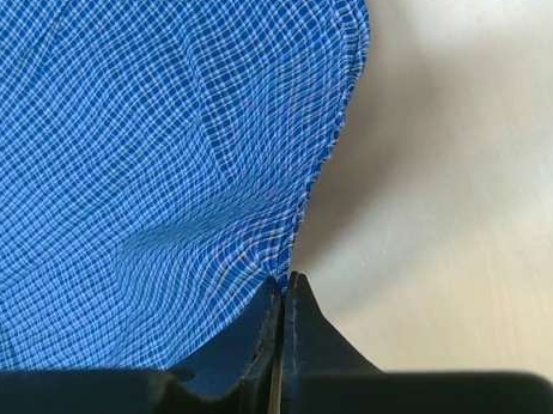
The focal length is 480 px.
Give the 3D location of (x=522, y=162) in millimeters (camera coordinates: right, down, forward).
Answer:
(118, -22, 221)

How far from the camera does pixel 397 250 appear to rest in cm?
25.8

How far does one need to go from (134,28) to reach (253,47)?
0.239 ft

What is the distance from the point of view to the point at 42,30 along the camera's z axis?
292 millimetres

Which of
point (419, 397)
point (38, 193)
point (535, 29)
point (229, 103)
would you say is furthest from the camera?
point (38, 193)

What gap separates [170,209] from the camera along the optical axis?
29.4 centimetres

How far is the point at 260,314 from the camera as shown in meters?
0.106

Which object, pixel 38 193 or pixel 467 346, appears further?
pixel 38 193

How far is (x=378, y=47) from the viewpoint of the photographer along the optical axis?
0.228m

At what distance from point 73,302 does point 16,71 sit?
0.535 ft

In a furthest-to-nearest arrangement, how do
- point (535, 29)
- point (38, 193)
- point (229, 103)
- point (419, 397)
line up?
1. point (38, 193)
2. point (229, 103)
3. point (535, 29)
4. point (419, 397)

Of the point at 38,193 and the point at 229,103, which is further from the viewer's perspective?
the point at 38,193

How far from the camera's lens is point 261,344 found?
9.0 cm

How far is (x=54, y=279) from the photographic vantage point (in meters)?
0.355

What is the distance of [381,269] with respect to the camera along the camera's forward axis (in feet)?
0.871

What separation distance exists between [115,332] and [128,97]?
0.166 m

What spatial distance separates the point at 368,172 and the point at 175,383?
0.732 feet

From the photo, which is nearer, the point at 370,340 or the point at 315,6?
the point at 315,6

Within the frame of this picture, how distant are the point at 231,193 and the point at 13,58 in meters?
0.167

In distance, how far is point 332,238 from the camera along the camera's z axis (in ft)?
0.886

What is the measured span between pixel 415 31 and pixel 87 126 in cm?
20.2

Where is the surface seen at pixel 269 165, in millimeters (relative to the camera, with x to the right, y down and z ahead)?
(-3, -20, 232)

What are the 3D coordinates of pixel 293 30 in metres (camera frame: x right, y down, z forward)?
(0.009, -0.086, 0.232)
